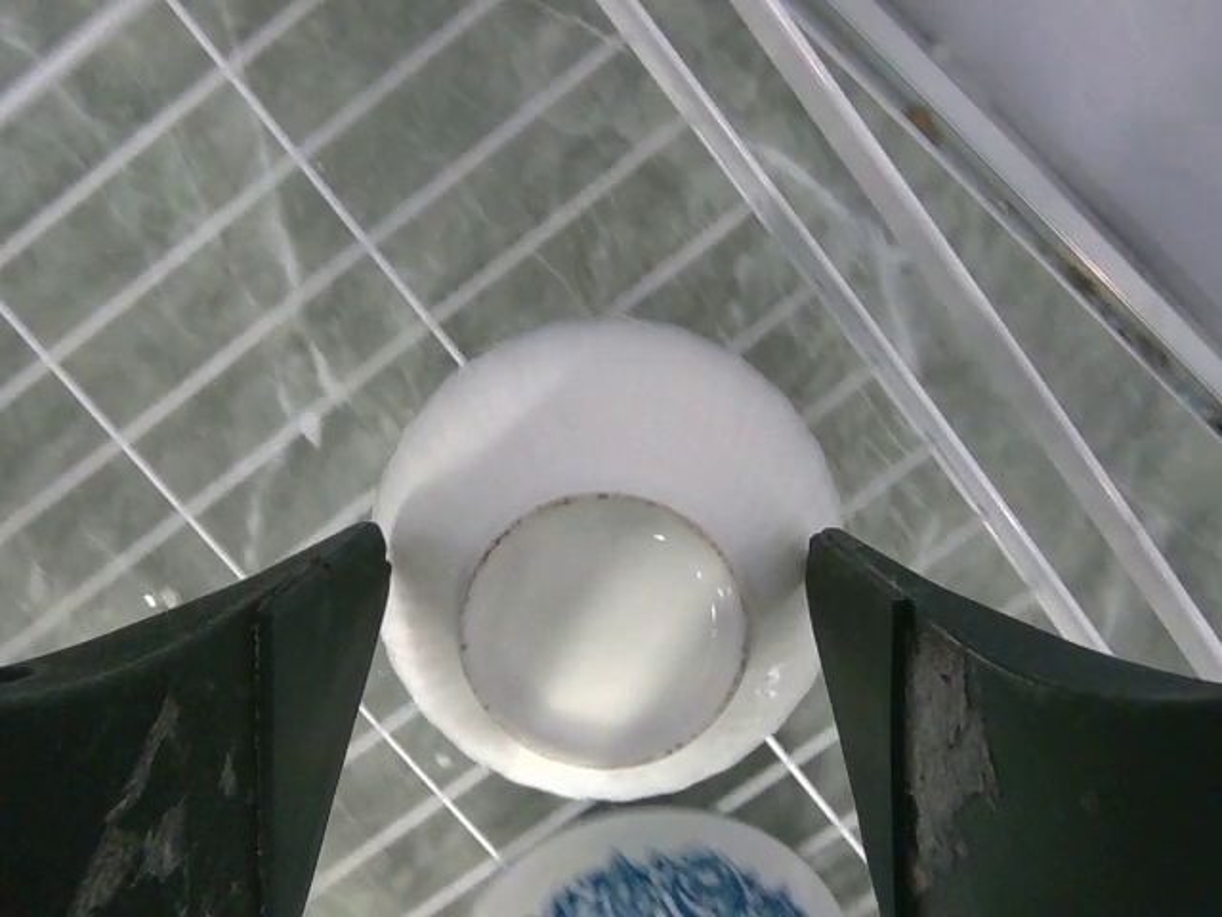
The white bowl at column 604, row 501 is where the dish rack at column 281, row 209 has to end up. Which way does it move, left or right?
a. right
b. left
a.
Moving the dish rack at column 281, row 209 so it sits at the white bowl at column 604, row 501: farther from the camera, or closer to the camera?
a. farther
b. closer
b.
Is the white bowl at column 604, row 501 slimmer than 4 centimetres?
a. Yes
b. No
b.
